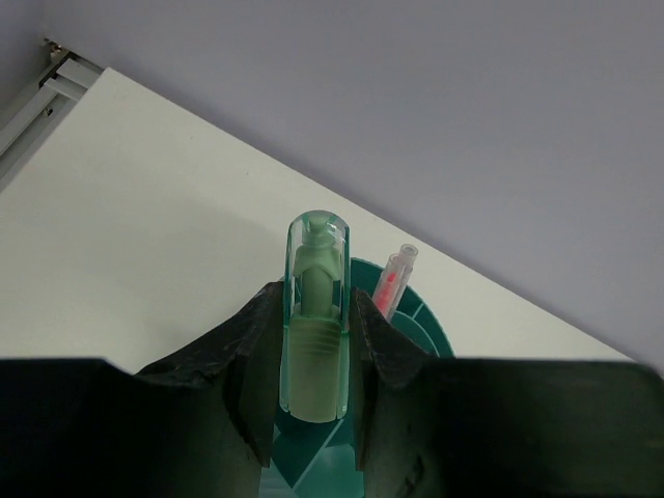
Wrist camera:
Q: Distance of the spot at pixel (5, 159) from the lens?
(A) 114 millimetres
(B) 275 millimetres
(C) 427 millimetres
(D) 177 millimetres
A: B
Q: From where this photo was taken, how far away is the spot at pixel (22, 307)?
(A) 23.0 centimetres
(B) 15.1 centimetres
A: A
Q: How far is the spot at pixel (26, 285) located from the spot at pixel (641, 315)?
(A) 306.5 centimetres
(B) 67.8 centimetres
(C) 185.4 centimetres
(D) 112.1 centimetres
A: B
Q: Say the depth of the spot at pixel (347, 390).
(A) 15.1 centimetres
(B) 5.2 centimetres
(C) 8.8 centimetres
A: A
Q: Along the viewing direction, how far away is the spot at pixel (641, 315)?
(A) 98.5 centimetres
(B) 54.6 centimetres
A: B
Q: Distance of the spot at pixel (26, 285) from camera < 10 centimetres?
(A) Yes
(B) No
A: B
